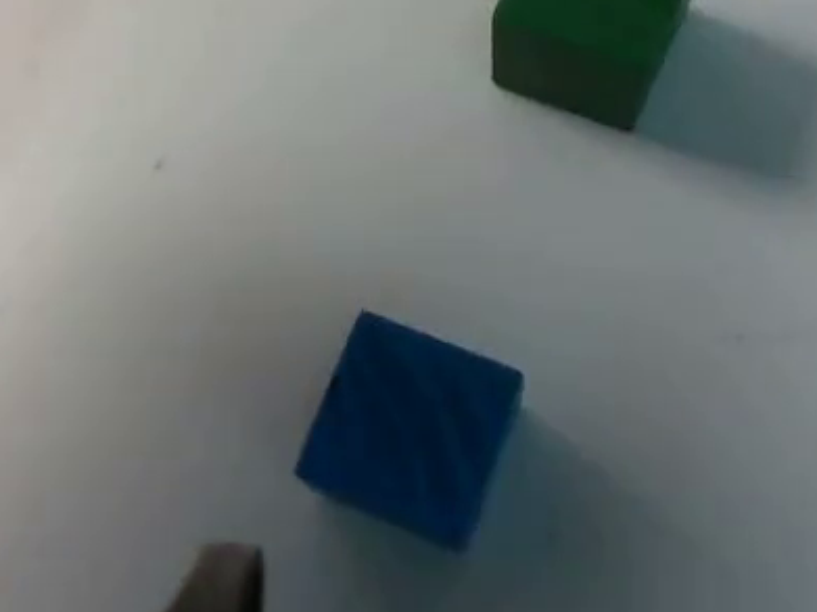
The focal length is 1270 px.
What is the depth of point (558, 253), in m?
0.416
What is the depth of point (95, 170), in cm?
44.6
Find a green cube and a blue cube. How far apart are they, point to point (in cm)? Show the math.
Green cube: at (600, 3), depth: about 38.9 cm
Blue cube: at (412, 427), depth: about 35.3 cm
Difference in the image plane: about 13.9 cm
Depth difference = 38.9 - 35.3 = 3.6 cm
Distance = sqrt(difference in the image plane^2 + depth difference^2) = sqrt(13.9^2 + 3.6^2) = 14.4 cm
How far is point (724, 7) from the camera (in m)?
0.437
